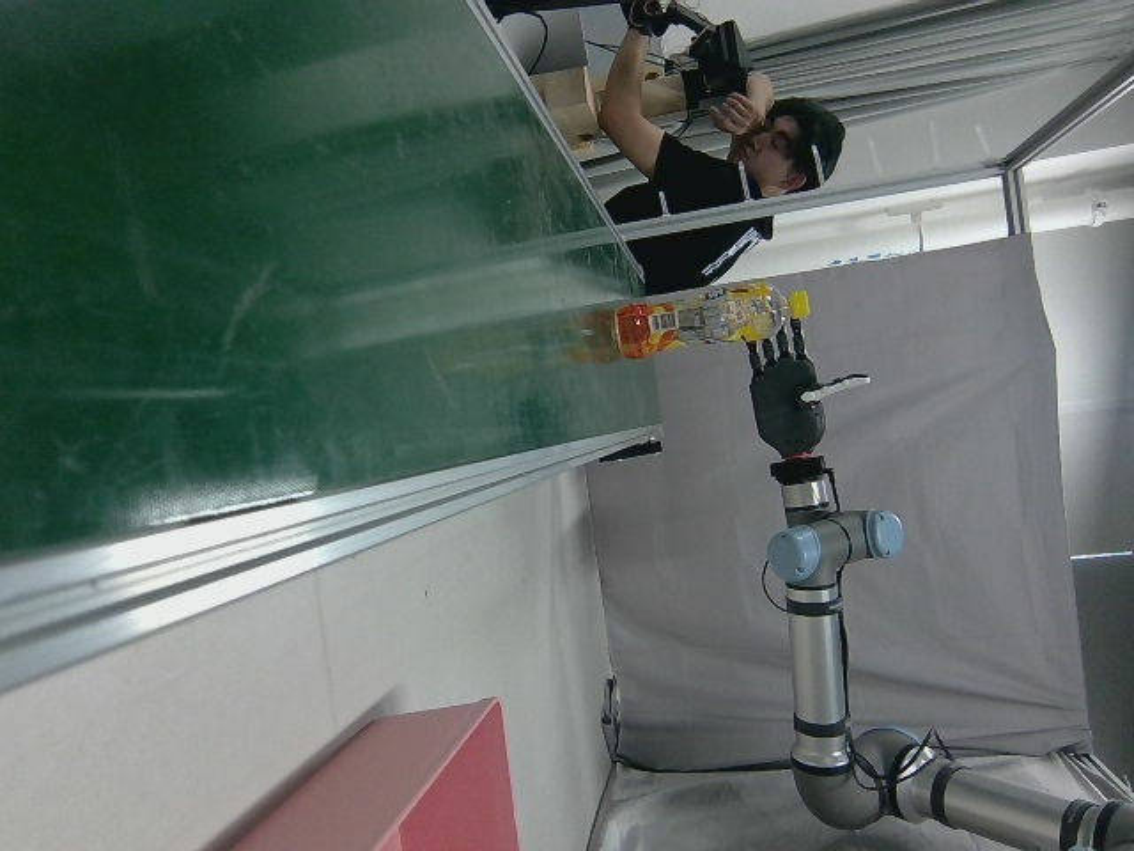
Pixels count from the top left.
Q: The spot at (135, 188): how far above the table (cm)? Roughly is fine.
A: 0
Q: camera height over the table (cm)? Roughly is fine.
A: 10
